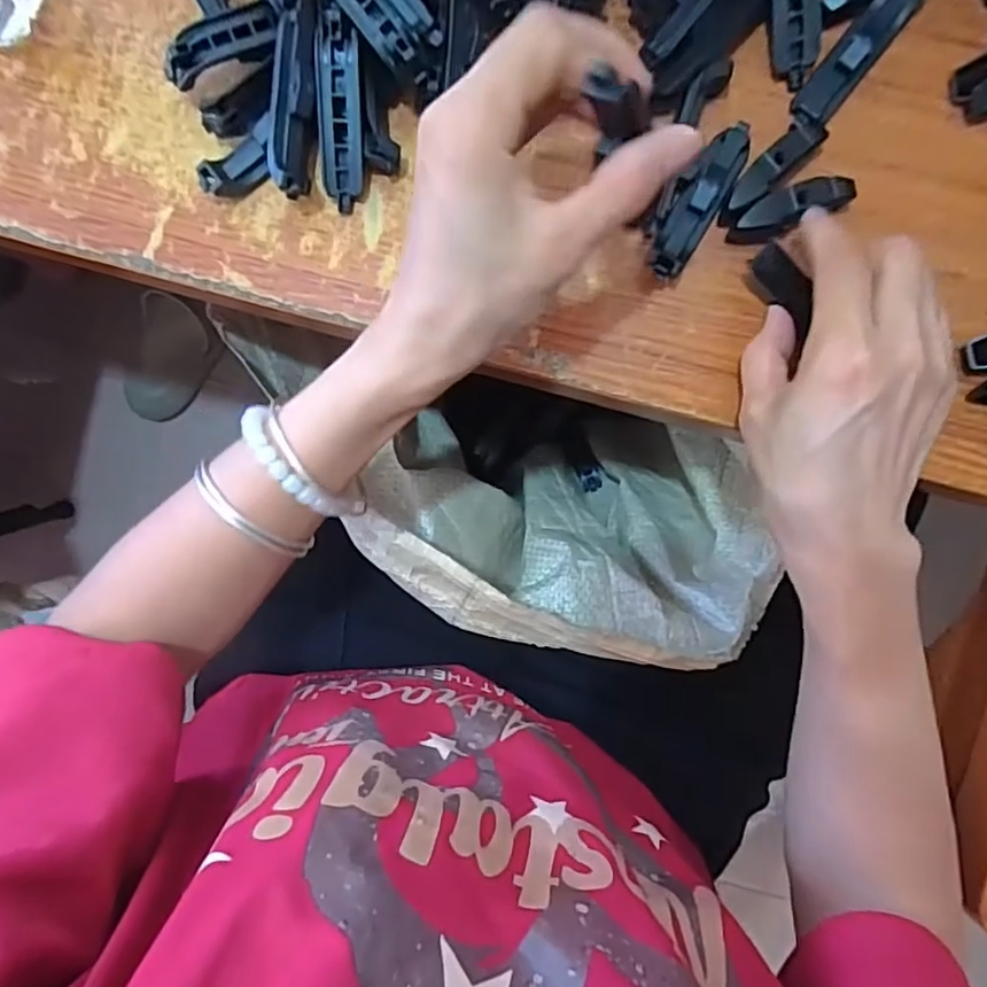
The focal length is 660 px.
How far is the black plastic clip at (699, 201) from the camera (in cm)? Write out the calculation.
Edges: (744, 123), (653, 272)
Actual size ≈ 7.8 cm
Size in pixels = √((744 − 653)² + (272 − 123)²) = 175 px
Distance from the camera = focal length × actual size ÷ size in pixels = 660 × 7.8 ÷ 175 = 29.4 cm
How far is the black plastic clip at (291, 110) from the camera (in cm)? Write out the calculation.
Edges: (298, 0), (287, 196)
Actual size ≈ 8.7 cm
Size in pixels = √((298 − 287)² + (196 − 0)²) = 196 px
Distance from the camera = focal length × actual size ÷ size in pixels = 660 × 8.7 ÷ 196 = 29.3 cm
